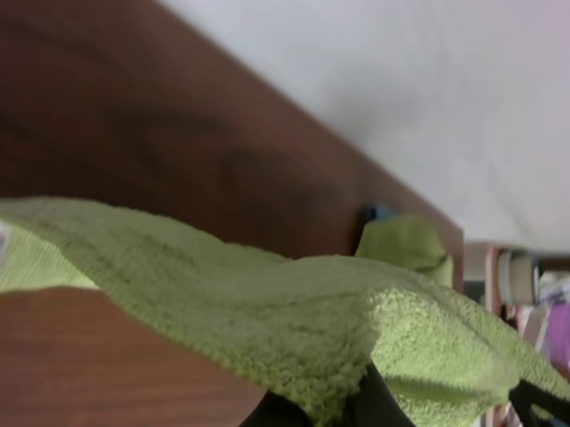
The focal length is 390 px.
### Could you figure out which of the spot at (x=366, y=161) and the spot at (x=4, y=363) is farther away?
the spot at (x=366, y=161)

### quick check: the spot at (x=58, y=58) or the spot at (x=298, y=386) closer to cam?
the spot at (x=298, y=386)

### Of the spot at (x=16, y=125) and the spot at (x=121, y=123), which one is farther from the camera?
the spot at (x=121, y=123)

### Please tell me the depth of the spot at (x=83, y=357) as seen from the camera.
roughly 249mm

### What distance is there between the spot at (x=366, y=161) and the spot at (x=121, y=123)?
roughly 360mm

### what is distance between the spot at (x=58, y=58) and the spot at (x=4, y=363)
roughly 176mm

